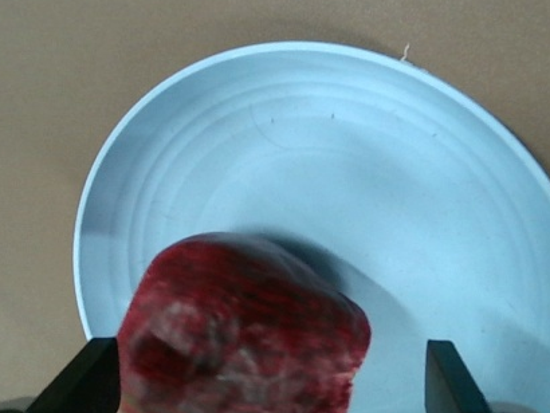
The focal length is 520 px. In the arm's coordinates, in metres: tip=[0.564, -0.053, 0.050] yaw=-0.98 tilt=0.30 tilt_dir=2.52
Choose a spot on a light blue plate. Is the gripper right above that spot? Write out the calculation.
Light blue plate: at (460, 208)
Going straight down, the gripper lands at: (272, 369)
Offset right in the image ≈ 0.056 m
Offset up in the image ≈ 0.043 m
Image right, in the arm's axes = (cos(yaw), sin(yaw)) = (cos(-0.98), sin(-0.98)) = (0.557, -0.830)
Image up, in the arm's axes = (-sin(yaw), cos(yaw)) = (0.830, 0.557)
Move = offset right * image right + offset up * image up = 0.056 * (0.557, -0.830) + 0.043 * (0.830, 0.557) = (0.067, -0.023) m
Goal = tip + move = (0.564, -0.053) + (0.067, -0.023) = (0.631, -0.076) m
Length of the move = sqrt(0.067^2 + (-0.023)^2) = 0.071 m
Lined up (within 0.02 m)? 0.071 >= 0.02, so no
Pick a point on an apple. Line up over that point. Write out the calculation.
Apple: at (244, 339)
Going straight down, the gripper lands at: (272, 369)
Offset right in the image ≈ -0.002 m
Offset up in the image ≈ 0.019 m
Image right, in the arm's axes = (cos(yaw), sin(yaw)) = (cos(-0.98), sin(-0.98)) = (0.557, -0.830)
Image up, in the arm's axes = (-sin(yaw), cos(yaw)) = (0.830, 0.557)
Move = offset right * image right + offset up * image up = -0.002 * (0.557, -0.830) + 0.019 * (0.830, 0.557) = (0.015, 0.012) m
Goal = tip + move = (0.564, -0.053) + (0.015, 0.012) = (0.579, -0.041) m
Length of the move = sqrt(0.015^2 + 0.012^2) = 0.019 m
Already lined up (within 0.02 m)? 0.019 < 0.02, so yes
